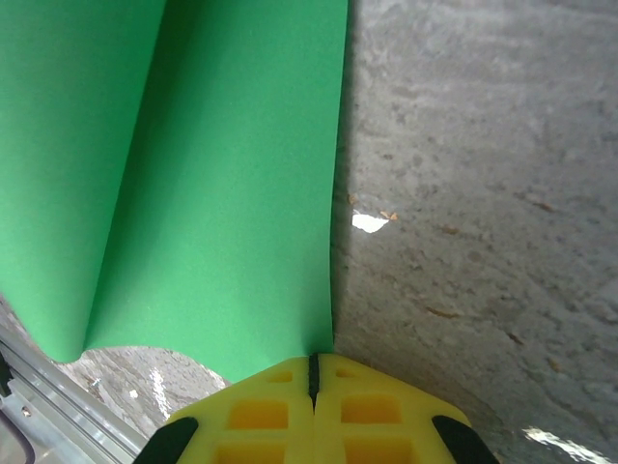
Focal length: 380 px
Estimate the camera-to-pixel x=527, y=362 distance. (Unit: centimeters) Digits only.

6.5

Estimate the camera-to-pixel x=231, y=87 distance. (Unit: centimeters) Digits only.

7.2

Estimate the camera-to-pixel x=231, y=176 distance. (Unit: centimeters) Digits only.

8.1

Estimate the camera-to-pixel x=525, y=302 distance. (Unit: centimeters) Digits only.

6.1

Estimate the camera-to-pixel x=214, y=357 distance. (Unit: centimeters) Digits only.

11.8

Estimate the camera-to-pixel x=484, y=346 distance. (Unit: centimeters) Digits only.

6.8

